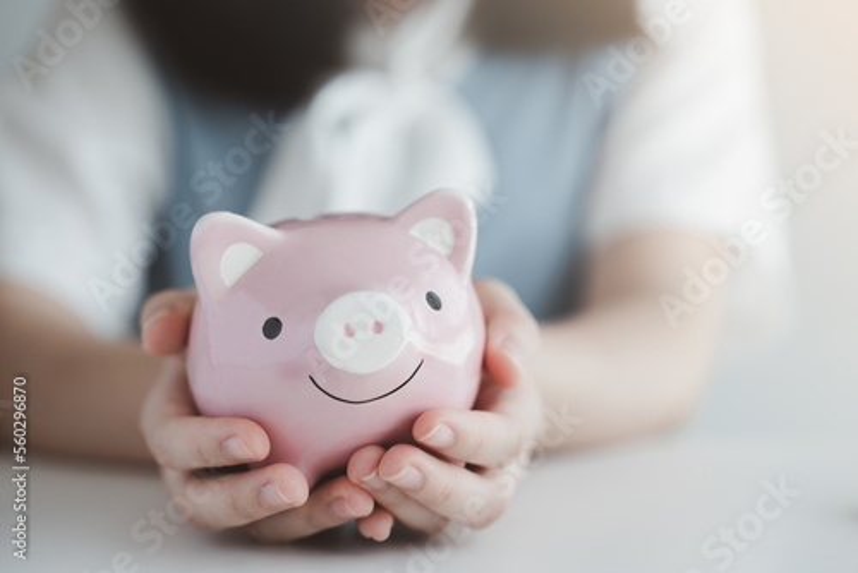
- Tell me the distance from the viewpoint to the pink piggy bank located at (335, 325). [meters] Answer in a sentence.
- Relative to the camera, the pink piggy bank located at (335, 325) sits at a depth of 0.455 meters.
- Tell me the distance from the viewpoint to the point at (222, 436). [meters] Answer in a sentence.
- The distance from the camera to the point at (222, 436) comes out to 0.462 meters.
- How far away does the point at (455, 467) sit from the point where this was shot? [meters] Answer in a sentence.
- The distance from the camera to the point at (455, 467) comes out to 0.475 meters.
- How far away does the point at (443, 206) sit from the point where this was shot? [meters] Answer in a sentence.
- The distance between the lens and the point at (443, 206) is 0.500 meters.
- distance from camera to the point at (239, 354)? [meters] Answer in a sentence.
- From where the picture was taken, the point at (239, 354) is about 0.469 meters away.
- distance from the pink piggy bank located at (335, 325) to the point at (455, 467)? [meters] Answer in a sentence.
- The segment joining the pink piggy bank located at (335, 325) and the point at (455, 467) has a length of 0.070 meters.
